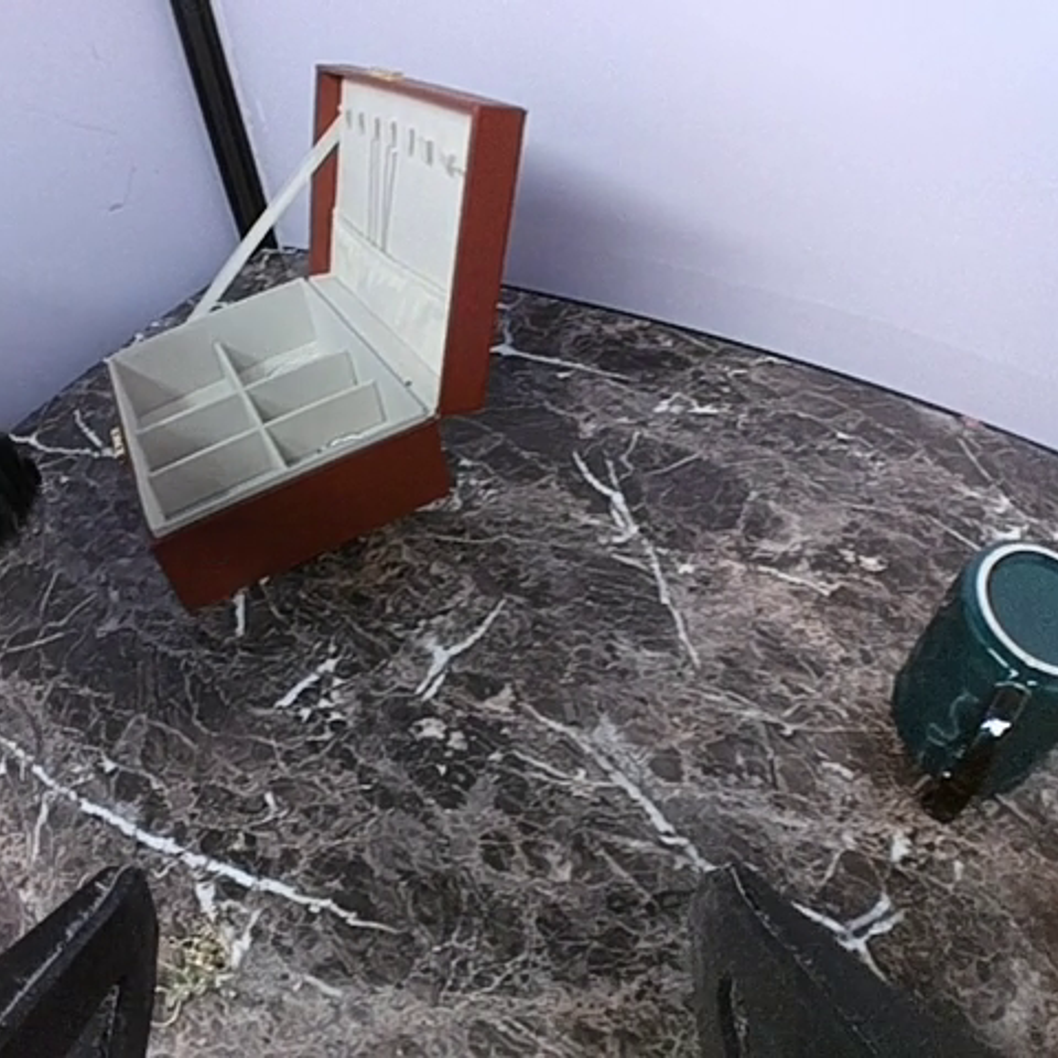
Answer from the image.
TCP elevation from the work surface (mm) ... 209
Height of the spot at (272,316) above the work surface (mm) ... 41
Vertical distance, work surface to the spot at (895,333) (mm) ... 30
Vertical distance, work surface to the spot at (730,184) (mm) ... 114
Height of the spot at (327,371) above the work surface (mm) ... 27
